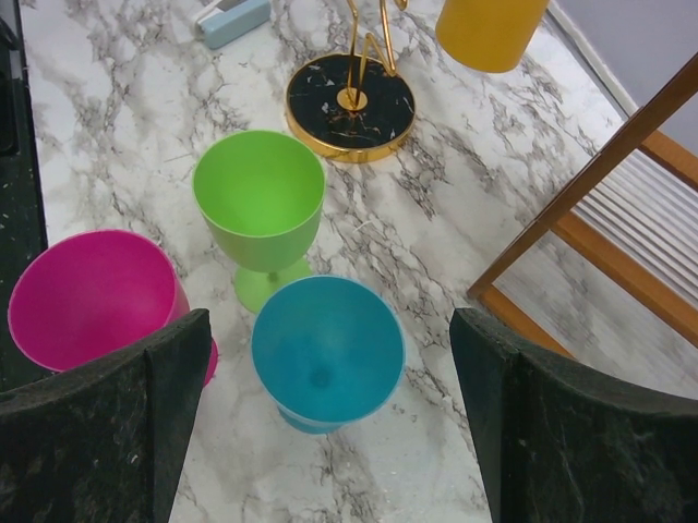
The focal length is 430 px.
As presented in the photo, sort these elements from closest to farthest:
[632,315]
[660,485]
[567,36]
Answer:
[660,485]
[632,315]
[567,36]

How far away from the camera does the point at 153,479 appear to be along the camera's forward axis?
4.03 inches

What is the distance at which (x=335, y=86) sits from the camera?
511 millimetres

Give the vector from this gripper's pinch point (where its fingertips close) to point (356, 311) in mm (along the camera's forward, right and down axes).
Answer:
(123, 10, 12)

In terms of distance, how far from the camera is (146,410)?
9.9 cm

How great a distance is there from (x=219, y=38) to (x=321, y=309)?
1.409 feet

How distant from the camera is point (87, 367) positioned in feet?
0.306

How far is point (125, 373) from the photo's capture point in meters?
0.091

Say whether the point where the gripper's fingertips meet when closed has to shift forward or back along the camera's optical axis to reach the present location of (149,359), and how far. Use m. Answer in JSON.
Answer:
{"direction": "back", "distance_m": 0.048}

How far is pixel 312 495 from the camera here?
1.141ft

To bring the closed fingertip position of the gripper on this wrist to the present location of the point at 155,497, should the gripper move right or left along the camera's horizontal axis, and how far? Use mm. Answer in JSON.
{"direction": "left", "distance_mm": 41}

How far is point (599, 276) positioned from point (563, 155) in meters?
0.166

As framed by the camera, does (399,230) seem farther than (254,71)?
No

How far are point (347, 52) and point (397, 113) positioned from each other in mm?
135

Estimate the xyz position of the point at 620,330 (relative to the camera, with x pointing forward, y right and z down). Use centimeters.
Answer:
(43.9, 27.8, 6.9)

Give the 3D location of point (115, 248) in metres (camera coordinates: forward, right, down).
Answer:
(0.255, -0.141, -0.009)

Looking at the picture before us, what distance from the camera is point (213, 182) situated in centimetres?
29.5

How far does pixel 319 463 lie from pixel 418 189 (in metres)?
0.301

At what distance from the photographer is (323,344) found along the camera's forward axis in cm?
31.8

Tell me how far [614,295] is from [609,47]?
0.395 m

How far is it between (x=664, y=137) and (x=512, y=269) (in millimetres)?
177

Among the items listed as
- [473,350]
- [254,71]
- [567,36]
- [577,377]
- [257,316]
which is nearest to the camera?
[577,377]

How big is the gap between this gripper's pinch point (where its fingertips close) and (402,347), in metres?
0.100

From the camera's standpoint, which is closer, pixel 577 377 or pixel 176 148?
pixel 577 377

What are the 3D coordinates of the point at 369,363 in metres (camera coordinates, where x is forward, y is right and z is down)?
(0.288, 0.012, 0.067)

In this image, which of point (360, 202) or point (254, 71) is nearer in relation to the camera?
point (360, 202)

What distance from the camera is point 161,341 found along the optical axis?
11.0 cm
